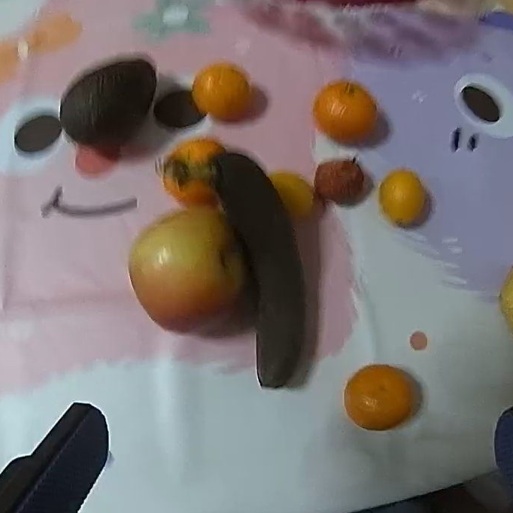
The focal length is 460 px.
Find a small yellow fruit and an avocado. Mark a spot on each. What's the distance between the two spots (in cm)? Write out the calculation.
Small yellow fruit: pixel (295, 193), depth ~ 28.2 cm
Avocado: pixel (107, 98), depth ~ 25.6 cm
Gap across the image ~ 13.1 cm
Depth gap = 28.2 - 25.6 = 2.6 cm
Distance = sqrt(gap across the image**2 + depth gap**2) = sqrt(13.1**2 + 2.6**2) = 13.4 cm
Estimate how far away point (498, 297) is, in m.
0.310
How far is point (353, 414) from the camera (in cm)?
25.6
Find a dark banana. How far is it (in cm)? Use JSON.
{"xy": [266, 264], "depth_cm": 25.8}
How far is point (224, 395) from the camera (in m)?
0.270
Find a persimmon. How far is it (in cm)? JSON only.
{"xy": [189, 168], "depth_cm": 20.3}
